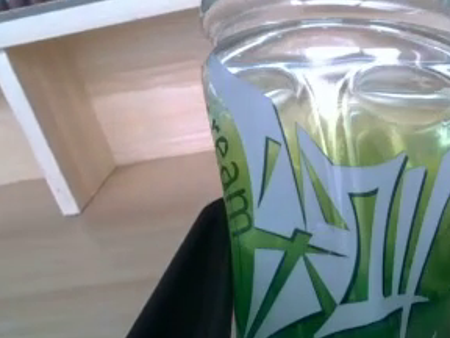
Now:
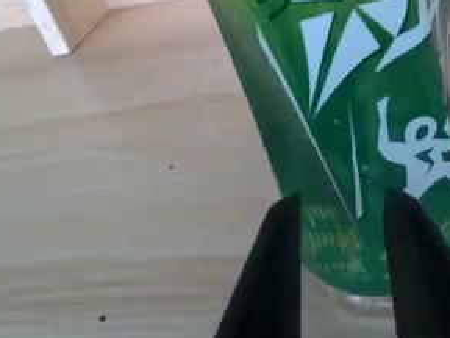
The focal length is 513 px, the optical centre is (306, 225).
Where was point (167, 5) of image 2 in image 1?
[172, 164]
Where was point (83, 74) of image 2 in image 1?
[92, 236]
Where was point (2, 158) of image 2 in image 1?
[11, 331]
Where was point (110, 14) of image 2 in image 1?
[117, 170]
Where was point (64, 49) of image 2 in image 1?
[74, 209]
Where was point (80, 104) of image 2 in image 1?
[88, 271]
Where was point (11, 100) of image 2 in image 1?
[22, 264]
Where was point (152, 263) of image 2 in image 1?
out of view
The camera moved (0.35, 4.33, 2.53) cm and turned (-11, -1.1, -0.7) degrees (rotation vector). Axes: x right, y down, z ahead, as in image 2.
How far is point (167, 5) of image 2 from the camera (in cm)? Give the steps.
Match in image 1: (172, 164)
Lens distortion: small
With the camera's turn undone = (172, 164) rotated by (11, 1.1, 0.7) degrees = (178, 59)
Shift in y = 59 - 5 = 54 px
Pixels from centre = 59 - 225 = -166 px
Depth = (focal length * move down - pixels from centre * move ahead) / shift = (513 * 4.33 - (-166) * 2.53) / 54 = (2221.29 - (-419.98)) / 54 = 2641.27 / 54 = 48.9 cm
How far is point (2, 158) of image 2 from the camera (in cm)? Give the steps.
Match in image 1: (11, 331)
Lens distortion: small
With the camera's turn undone = (11, 331) rotated by (11, 1.1, 0.7) degrees = (29, 227)
Shift in y = 227 - 158 = 69 px
Pixels from centre = 227 - 225 = 2 px
Depth = (focal length * move down - pixels from centre * move ahead) / shift = (513 * 4.33 - 2 * 2.53) / 69 = (2221.29 - 5.06) / 69 = 2216.23 / 69 = 32.1 cm
